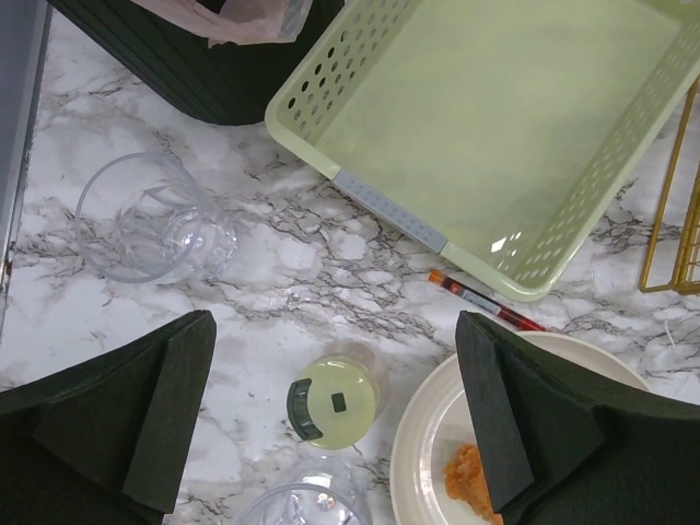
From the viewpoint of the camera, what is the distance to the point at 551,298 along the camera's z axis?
32.7 centimetres

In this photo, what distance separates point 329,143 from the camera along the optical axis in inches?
13.98

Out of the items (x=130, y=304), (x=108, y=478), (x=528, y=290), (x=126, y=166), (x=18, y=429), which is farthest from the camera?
(x=130, y=304)

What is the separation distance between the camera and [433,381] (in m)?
0.301

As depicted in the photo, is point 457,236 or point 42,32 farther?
point 42,32

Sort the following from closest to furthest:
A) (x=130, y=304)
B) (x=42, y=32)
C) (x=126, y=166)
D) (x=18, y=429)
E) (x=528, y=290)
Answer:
1. (x=18, y=429)
2. (x=528, y=290)
3. (x=126, y=166)
4. (x=130, y=304)
5. (x=42, y=32)

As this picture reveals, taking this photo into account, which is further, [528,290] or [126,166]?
[126,166]

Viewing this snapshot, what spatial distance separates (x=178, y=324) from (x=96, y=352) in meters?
0.281

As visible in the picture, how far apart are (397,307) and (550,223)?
134mm

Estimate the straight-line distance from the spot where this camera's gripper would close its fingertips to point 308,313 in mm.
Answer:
194

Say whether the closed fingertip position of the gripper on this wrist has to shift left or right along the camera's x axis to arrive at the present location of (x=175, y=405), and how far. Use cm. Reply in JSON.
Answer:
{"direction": "left", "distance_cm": 4.1}

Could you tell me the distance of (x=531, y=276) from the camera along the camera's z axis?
282mm

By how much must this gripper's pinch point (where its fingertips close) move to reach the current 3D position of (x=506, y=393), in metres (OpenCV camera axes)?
(0.043, 0.011, -0.048)

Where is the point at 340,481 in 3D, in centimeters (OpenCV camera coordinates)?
(-1.0, 16.0, 31.9)

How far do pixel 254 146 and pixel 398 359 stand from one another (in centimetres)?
21.3

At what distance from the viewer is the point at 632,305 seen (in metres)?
0.322

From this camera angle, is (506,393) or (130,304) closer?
(506,393)

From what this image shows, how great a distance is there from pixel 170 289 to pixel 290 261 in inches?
4.05

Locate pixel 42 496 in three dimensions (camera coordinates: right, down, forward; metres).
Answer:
(-0.049, 0.036, 0.067)

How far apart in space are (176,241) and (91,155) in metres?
0.116

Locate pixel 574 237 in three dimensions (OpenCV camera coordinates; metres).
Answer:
(0.131, -0.018, 0.252)

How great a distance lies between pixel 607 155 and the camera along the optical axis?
0.304 meters

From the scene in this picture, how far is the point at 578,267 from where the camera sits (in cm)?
32.9

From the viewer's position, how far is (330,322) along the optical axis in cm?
33.8

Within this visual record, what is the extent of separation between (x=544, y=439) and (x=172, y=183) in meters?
0.310

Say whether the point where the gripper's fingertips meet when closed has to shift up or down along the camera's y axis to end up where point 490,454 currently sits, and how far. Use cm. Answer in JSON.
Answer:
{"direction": "down", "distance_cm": 3.1}

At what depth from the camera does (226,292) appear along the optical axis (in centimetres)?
34.8
